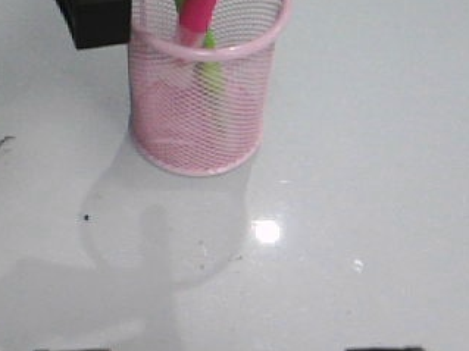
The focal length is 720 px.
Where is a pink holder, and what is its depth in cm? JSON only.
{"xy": [197, 97], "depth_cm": 36.7}
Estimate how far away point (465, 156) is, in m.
0.44
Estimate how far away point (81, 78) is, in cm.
45.8
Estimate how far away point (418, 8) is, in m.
0.51
